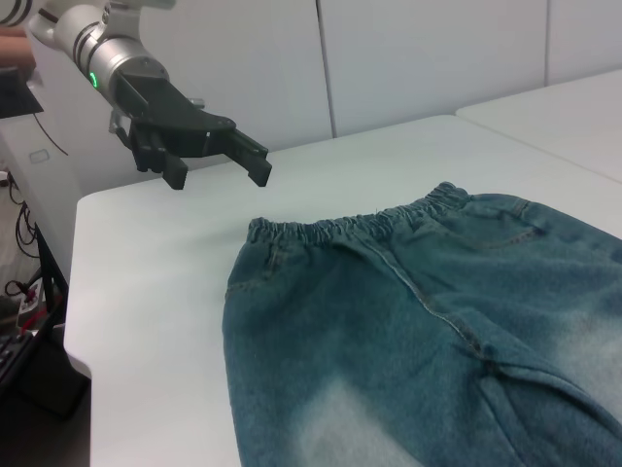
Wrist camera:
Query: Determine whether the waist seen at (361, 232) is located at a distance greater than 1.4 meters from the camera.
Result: Nope
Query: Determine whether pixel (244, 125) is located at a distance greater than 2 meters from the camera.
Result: Nope
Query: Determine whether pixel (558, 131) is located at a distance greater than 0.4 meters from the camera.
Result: Yep
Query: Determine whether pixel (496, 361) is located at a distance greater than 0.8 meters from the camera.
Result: Nope
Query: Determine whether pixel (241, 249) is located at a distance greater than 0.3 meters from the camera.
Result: Yep
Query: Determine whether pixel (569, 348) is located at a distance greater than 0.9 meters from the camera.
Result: Nope
